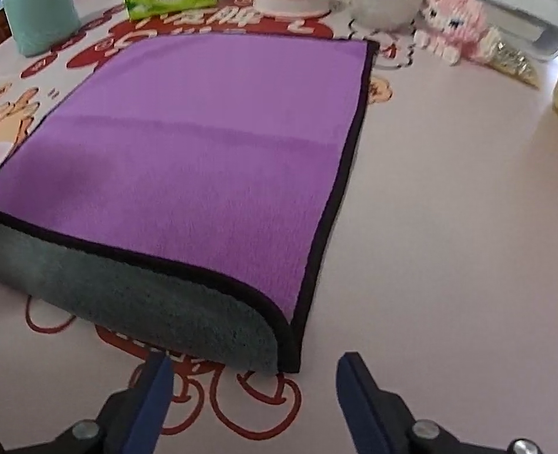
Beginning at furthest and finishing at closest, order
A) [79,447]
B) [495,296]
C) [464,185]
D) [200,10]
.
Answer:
1. [200,10]
2. [464,185]
3. [495,296]
4. [79,447]

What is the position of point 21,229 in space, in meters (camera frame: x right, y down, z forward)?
(-0.167, -0.002, 0.191)

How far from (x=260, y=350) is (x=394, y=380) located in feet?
0.221

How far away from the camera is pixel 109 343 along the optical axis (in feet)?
0.546

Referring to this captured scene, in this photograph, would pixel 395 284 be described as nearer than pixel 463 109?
Yes

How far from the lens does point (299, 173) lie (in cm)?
23.0

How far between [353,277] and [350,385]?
0.095 meters

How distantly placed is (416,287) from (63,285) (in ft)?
0.641

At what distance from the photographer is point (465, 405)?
14.5cm

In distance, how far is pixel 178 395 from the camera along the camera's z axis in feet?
0.497

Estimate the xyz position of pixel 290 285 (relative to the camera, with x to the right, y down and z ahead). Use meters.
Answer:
(0.006, 0.030, 0.182)

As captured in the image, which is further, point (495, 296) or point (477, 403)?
point (495, 296)

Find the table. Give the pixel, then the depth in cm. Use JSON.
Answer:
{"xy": [488, 271], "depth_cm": 18.9}

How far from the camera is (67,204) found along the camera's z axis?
221 mm

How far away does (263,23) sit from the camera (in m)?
0.399

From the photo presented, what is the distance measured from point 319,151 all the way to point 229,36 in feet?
0.716

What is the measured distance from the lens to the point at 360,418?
87mm

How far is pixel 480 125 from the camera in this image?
0.276m
